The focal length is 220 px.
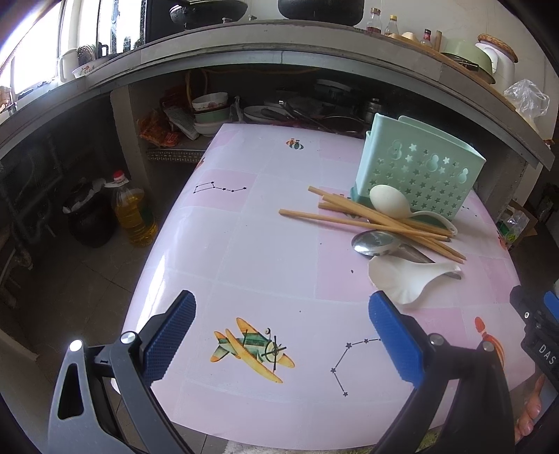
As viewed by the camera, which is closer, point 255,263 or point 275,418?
point 275,418

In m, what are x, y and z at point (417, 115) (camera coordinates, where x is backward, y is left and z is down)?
(-0.725, -0.636, -0.554)

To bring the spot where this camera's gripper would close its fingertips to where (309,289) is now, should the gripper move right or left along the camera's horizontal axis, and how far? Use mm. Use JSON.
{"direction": "right", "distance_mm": 29}

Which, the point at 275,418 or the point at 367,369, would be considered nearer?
the point at 275,418

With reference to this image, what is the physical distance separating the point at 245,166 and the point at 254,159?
0.03m

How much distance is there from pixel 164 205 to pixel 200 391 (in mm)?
949

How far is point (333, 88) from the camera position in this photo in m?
0.68

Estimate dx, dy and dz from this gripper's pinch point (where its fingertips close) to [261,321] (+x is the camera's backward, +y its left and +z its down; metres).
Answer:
(-0.049, 0.016, 0.042)

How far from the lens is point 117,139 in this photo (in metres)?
0.70

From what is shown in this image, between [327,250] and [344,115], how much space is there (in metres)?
0.78

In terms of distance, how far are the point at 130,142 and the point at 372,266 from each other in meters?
0.92

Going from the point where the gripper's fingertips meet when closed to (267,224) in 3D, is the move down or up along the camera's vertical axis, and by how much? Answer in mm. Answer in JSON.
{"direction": "up", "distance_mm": 48}

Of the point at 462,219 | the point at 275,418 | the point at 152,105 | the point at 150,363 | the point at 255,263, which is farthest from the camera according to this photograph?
the point at 152,105

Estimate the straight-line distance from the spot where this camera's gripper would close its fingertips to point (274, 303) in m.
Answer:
0.07

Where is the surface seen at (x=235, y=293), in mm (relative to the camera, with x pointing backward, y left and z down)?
(-197, 42, 55)

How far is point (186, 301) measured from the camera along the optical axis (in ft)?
0.32

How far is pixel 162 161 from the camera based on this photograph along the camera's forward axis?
78.7 cm

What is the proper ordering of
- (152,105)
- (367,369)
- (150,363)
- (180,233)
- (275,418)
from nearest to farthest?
(150,363) < (275,418) < (367,369) < (180,233) < (152,105)

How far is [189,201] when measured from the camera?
0.29 meters

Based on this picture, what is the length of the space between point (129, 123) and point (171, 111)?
18.6 cm

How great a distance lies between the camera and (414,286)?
8.15 inches

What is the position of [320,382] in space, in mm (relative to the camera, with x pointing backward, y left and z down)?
(-142, -33, 120)

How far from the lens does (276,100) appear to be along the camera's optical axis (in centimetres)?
77.5

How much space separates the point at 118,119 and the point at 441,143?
3.231 ft

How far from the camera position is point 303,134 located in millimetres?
478

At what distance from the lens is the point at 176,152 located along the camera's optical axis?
2.269 feet

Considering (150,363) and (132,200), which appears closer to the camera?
(150,363)
